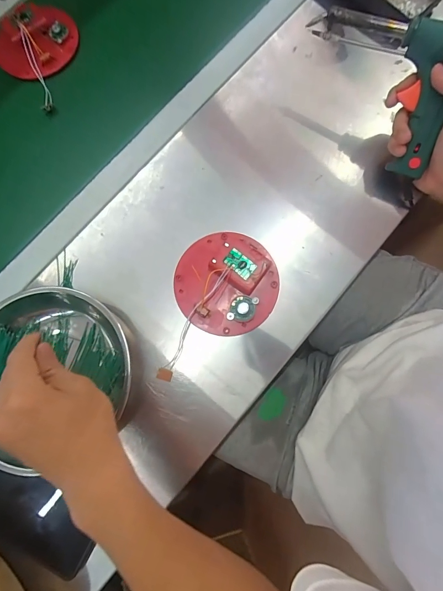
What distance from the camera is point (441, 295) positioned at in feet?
1.556

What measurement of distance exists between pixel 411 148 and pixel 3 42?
0.566m

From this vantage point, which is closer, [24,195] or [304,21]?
[304,21]

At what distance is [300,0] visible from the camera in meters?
0.467

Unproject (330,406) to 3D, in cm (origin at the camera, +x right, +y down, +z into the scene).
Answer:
(14.5, 14.7, 43.5)

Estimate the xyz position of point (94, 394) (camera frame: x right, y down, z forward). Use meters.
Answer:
(-0.111, 0.086, 0.290)

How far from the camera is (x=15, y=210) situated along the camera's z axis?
66.6 centimetres

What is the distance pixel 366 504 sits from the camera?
1.179ft

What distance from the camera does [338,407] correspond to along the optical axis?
0.429 metres

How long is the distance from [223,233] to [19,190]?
0.502 meters

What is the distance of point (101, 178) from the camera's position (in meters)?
0.428

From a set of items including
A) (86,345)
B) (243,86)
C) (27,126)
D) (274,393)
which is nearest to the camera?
(86,345)

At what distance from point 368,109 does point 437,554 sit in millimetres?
477

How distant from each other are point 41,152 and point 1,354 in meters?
0.445

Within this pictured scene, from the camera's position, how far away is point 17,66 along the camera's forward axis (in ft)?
1.484

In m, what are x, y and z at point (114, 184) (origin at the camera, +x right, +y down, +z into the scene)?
(-0.141, -0.145, 0.423)

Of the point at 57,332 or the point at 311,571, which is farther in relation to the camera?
the point at 57,332

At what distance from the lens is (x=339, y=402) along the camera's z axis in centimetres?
42.9

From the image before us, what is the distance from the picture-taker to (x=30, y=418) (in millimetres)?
245

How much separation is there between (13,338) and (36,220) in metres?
0.408

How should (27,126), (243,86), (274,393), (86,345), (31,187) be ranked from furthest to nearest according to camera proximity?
(31,187)
(27,126)
(274,393)
(243,86)
(86,345)

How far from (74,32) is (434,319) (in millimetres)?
646

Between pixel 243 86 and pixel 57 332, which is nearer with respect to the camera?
pixel 57 332
